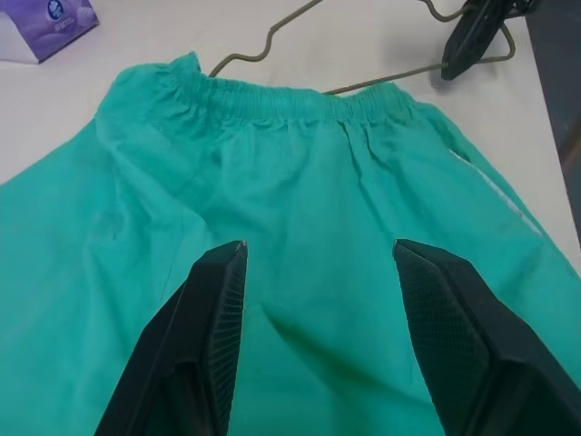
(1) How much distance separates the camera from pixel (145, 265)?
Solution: 7 inches.
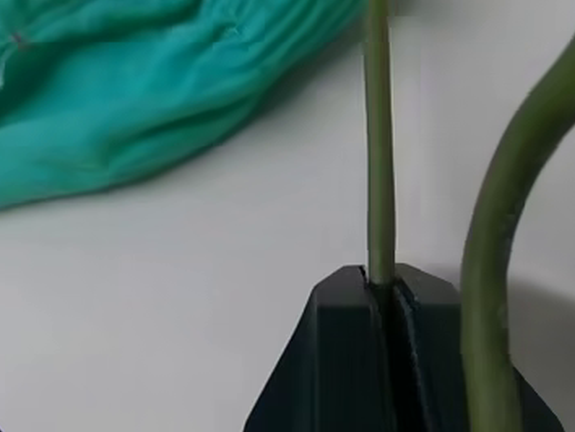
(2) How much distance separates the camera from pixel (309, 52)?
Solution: 5 inches.
